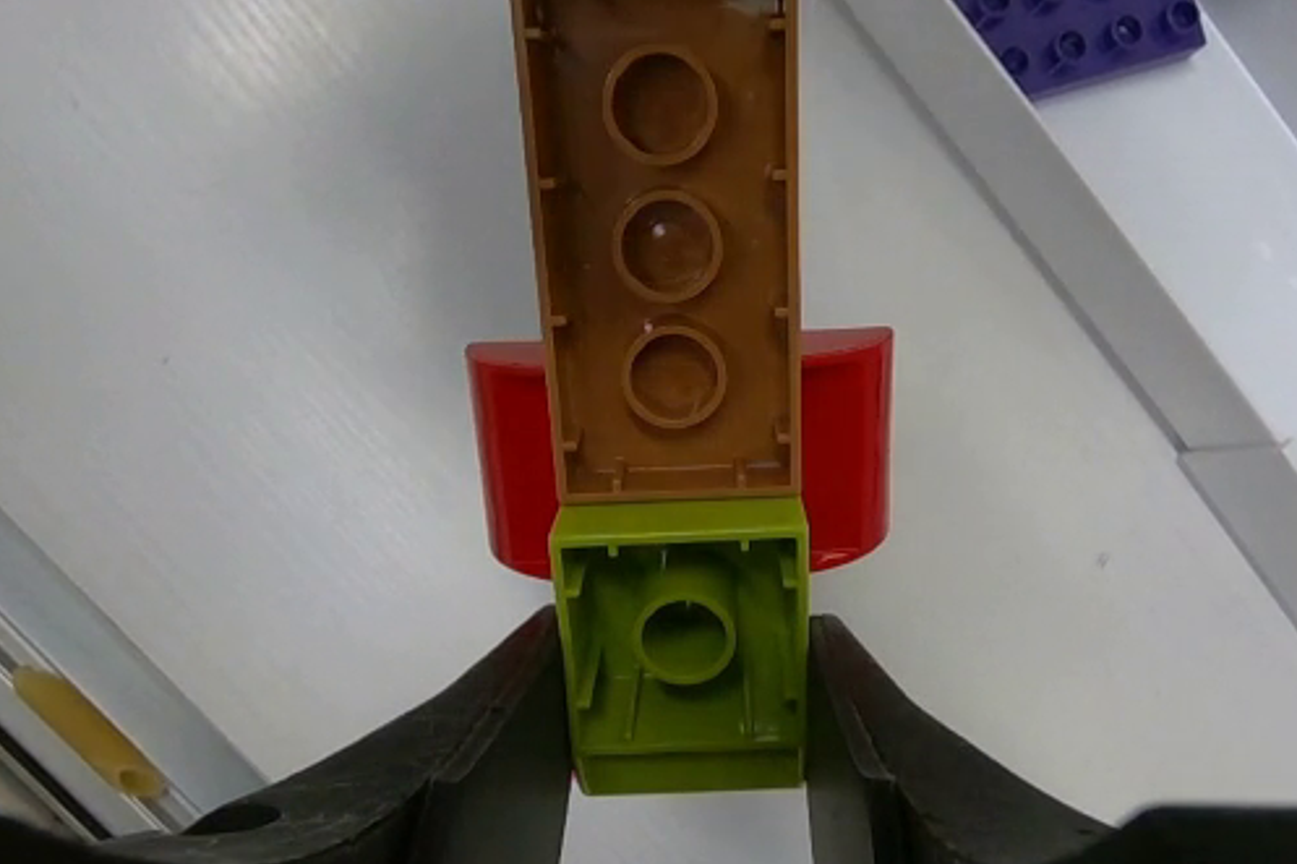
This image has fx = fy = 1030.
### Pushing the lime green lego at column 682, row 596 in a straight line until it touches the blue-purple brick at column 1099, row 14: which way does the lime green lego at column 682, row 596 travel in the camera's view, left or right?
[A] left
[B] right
B

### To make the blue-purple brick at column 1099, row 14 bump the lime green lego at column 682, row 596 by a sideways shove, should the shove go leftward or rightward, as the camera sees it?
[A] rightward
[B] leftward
B

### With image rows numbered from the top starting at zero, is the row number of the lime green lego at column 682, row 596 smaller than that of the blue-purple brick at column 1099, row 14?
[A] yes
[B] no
B

